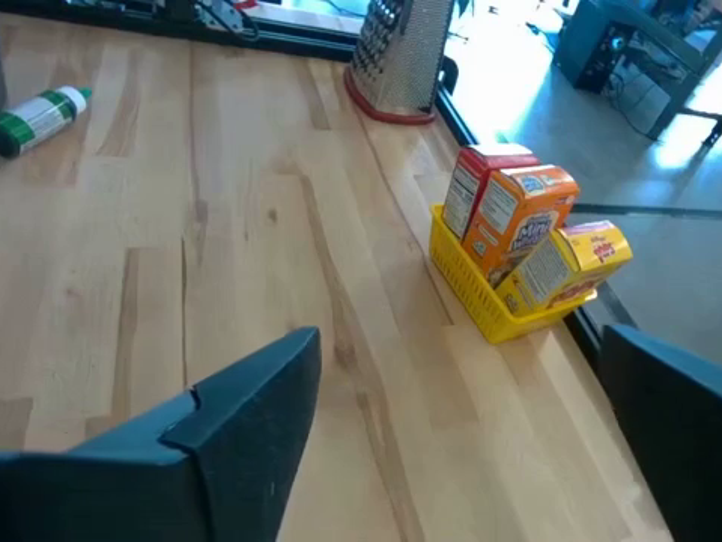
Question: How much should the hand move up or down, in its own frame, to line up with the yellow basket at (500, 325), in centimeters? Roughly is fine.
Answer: 15 down

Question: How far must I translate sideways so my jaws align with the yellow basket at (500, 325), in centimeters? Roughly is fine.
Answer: 6 right

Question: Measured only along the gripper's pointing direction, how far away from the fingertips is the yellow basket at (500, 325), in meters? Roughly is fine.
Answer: 0.30

